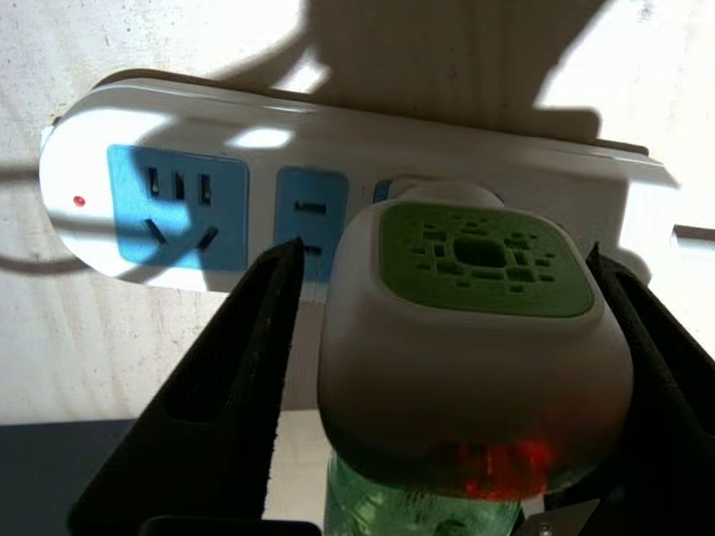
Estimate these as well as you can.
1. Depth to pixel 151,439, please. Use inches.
3.0 inches.
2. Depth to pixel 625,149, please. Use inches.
6.3 inches.
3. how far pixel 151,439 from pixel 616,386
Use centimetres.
6.9 centimetres.
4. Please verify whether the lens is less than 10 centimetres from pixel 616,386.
Yes.
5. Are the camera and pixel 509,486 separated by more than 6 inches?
No.
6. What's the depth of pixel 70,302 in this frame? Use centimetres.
19.3 centimetres.
